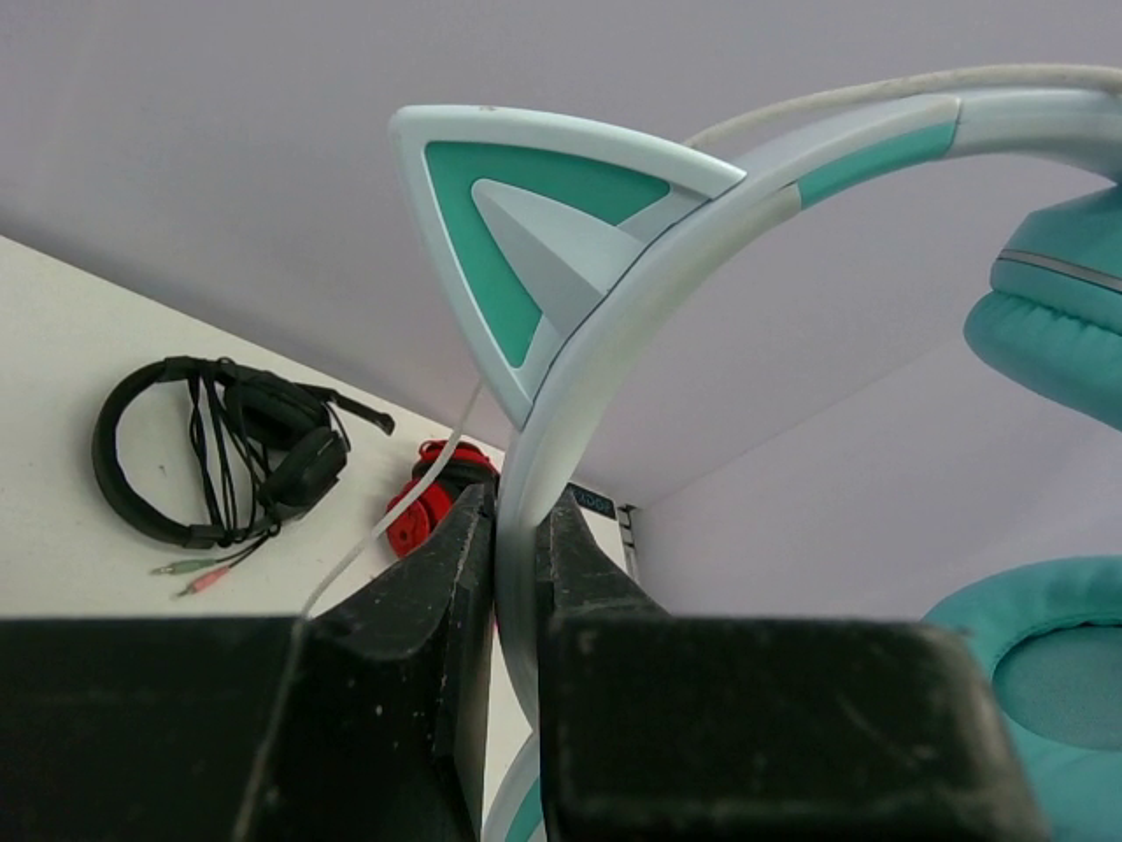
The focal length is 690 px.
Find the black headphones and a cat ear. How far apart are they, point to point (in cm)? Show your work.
Black headphones: pixel (286, 416), depth ≈ 59.1 cm
Cat ear: pixel (535, 206), depth ≈ 10.7 cm
Offset in the image plane ≈ 22.4 cm
Depth offset = 59.1 - 10.7 = 48.4 cm
Straight-line distance = √(offset in the image plane² + depth offset²) = √(22.4² + 48.4²) = 53.3 cm
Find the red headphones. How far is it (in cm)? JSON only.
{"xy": [468, 469], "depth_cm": 69.8}
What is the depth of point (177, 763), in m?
0.031
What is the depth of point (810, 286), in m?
0.713
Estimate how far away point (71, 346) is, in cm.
56.0
